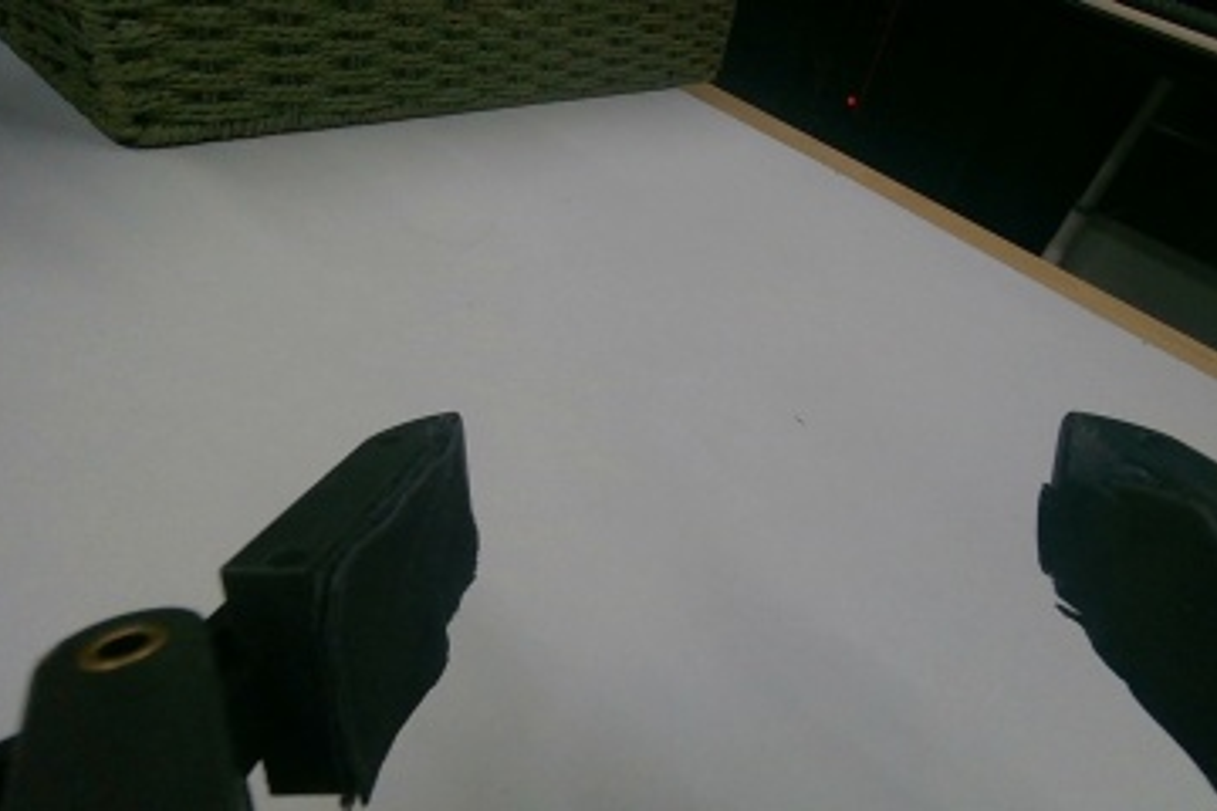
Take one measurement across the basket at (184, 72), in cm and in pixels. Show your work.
Real size ≈ 37.2 cm
Opposite edges: (38, 72), (714, 72)
Size in the image = 714 - 38 = 676 px
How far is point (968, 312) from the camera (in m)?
0.356
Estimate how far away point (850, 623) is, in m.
0.195
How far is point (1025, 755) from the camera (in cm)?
17.9
